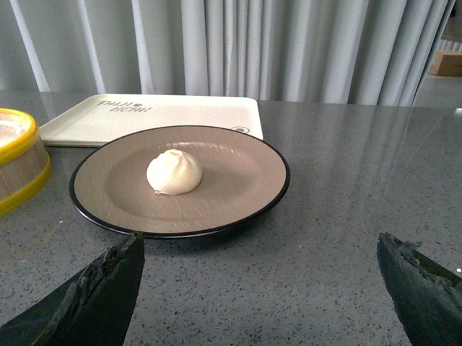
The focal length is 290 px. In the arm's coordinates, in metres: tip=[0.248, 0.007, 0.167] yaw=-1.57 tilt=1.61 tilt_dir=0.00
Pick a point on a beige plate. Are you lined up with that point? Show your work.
Beige plate: at (239, 165)
Going straight down, the gripper lands: below the image
Offset right in the image: about 0.000 m
Offset up in the image: about 0.236 m
Image right, in the arm's axes = (cos(yaw), sin(yaw)) = (cos(-1.57), sin(-1.57)) = (0.001, -1.000)
Image up, in the arm's axes = (-sin(yaw), cos(yaw)) = (1.000, 0.001)
Move = offset right * image right + offset up * image up = 0.000 * (0.001, -1.000) + 0.236 * (1.000, 0.001) = (0.236, 0.000) m
Goal = tip + move = (0.248, 0.007) + (0.236, 0.000) = (0.484, 0.007) m
Distance to move = sqrt(0.236^2 + 0.000^2) = 0.236 m
Lined up (within 0.02 m)? 0.236 >= 0.02, so no
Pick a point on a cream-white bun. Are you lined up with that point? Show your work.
Cream-white bun: at (174, 173)
Going straight down, the gripper lands: below the image
Offset right in the image: about -0.066 m
Offset up in the image: about 0.177 m
Image right, in the arm's axes = (cos(yaw), sin(yaw)) = (cos(-1.57), sin(-1.57)) = (0.001, -1.000)
Image up, in the arm's axes = (-sin(yaw), cos(yaw)) = (1.000, 0.001)
Move = offset right * image right + offset up * image up = -0.066 * (0.001, -1.000) + 0.177 * (1.000, 0.001) = (0.177, 0.066) m
Goal = tip + move = (0.248, 0.007) + (0.177, 0.066) = (0.425, 0.073) m
Distance to move = sqrt(0.177^2 + 0.066^2) = 0.189 m
Lined up (within 0.02 m)? 0.189 >= 0.02, so no
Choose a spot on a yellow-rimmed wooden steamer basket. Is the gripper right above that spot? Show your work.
Yellow-rimmed wooden steamer basket: at (18, 162)
Going straight down, the gripper lands: below the image
Offset right in the image: about -0.242 m
Offset up in the image: about 0.204 m
Image right, in the arm's axes = (cos(yaw), sin(yaw)) = (cos(-1.57), sin(-1.57)) = (0.001, -1.000)
Image up, in the arm's axes = (-sin(yaw), cos(yaw)) = (1.000, 0.001)
Move = offset right * image right + offset up * image up = -0.242 * (0.001, -1.000) + 0.204 * (1.000, 0.001) = (0.204, 0.242) m
Goal = tip + move = (0.248, 0.007) + (0.204, 0.242) = (0.452, 0.249) m
Distance to move = sqrt(0.204^2 + 0.242^2) = 0.317 m
Lined up (within 0.02 m)? 0.317 >= 0.02, so no
